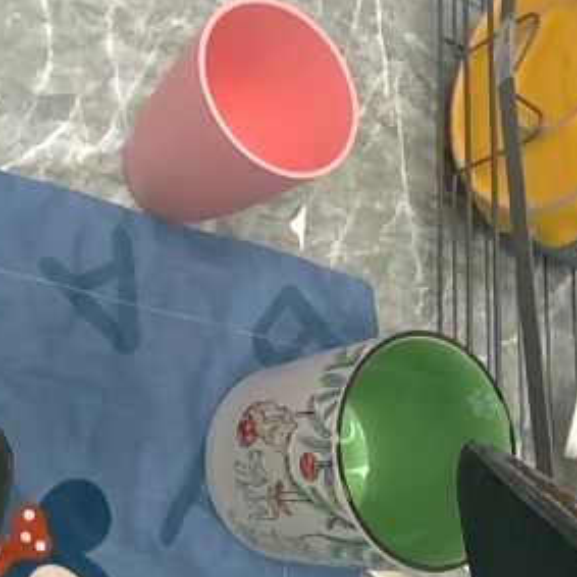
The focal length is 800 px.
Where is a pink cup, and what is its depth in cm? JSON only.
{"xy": [253, 115], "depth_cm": 38.9}
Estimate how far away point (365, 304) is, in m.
0.470
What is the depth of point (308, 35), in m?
0.345
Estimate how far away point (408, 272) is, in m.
0.498
